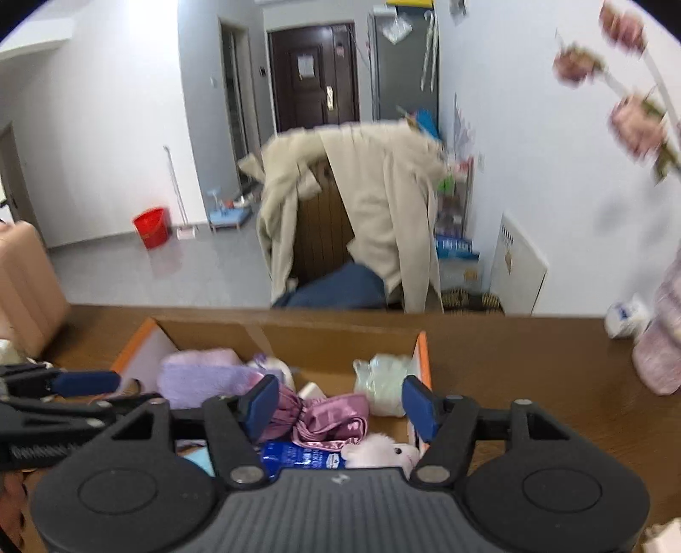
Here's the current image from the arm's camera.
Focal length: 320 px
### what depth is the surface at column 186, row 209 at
2.49 metres.

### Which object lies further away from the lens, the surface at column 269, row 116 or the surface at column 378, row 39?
The surface at column 269, row 116.

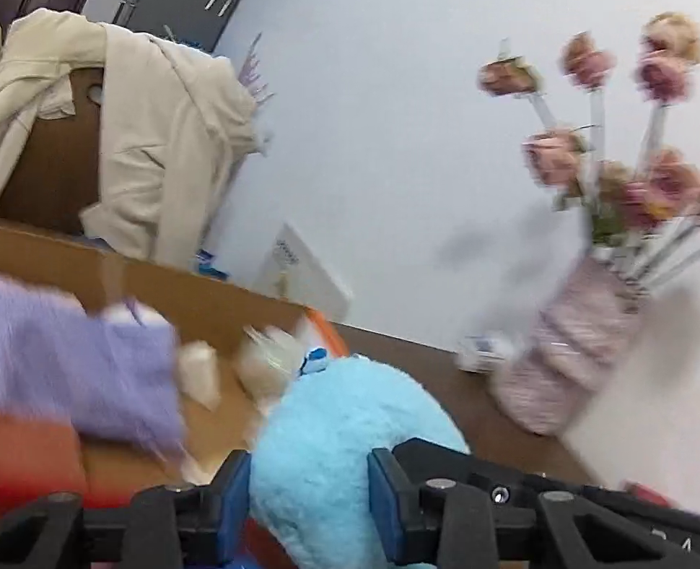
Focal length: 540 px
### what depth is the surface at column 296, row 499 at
0.14 metres.

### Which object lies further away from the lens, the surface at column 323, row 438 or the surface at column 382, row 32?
The surface at column 382, row 32.

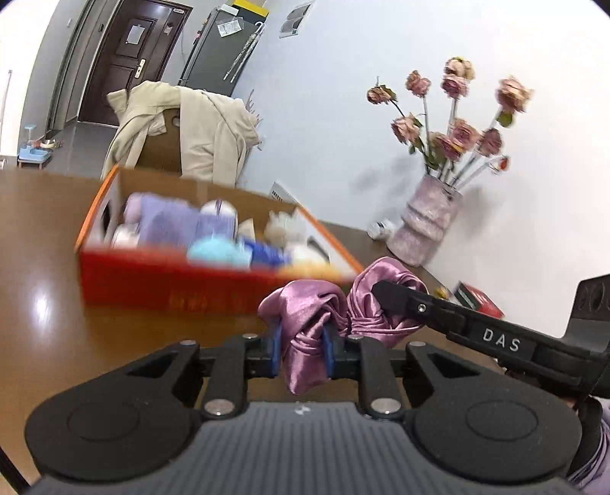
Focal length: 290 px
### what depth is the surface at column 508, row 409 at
0.05 metres.

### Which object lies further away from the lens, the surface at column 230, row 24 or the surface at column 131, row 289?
The surface at column 230, row 24.

